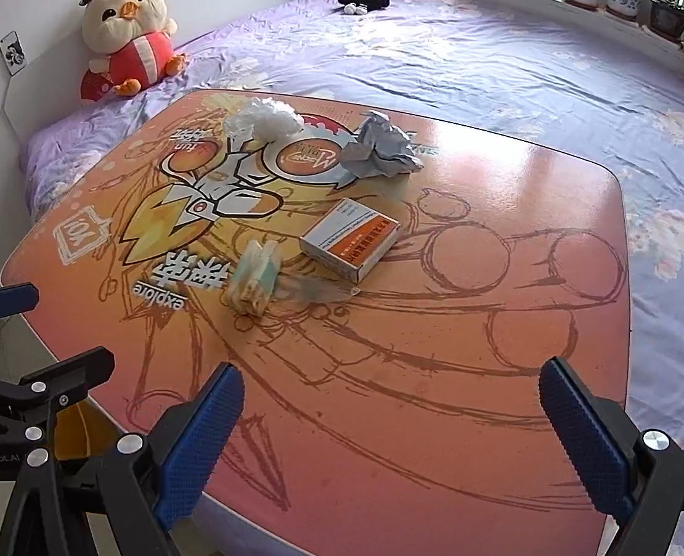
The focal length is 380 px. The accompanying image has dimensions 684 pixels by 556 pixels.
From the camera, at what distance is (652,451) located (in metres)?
0.055

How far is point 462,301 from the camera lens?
0.230 metres

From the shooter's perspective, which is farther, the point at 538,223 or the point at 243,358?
the point at 538,223

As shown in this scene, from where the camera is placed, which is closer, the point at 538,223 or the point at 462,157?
the point at 538,223

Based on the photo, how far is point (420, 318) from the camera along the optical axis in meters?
0.227

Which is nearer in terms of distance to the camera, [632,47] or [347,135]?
[347,135]

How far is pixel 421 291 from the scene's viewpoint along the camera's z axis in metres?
0.239

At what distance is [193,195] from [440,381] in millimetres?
265

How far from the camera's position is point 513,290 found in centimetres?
23.0

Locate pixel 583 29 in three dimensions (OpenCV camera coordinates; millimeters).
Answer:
(984, -1057, 1099)

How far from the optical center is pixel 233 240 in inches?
11.18

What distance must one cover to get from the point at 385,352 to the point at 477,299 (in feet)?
0.226

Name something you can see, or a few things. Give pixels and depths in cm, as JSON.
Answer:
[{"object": "orange cartoon-print folding table", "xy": [456, 377], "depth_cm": 20.0}, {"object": "purple floral bed", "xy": [518, 57], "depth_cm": 101.5}, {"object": "orange-and-white box", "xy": [351, 240], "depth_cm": 24.7}, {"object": "plush chick", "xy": [127, 35], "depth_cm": 90.5}, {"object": "grey crumpled paper", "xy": [379, 148], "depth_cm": 29.1}, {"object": "white crumpled plastic bag", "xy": [266, 120], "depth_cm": 33.7}]

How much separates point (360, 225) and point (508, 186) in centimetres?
14.0

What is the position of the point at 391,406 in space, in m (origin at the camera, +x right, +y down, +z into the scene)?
(0.025, 0.070, 0.195)

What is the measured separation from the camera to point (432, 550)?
0.146 m

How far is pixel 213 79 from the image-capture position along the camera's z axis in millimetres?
1042

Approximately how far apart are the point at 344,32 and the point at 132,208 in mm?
1239
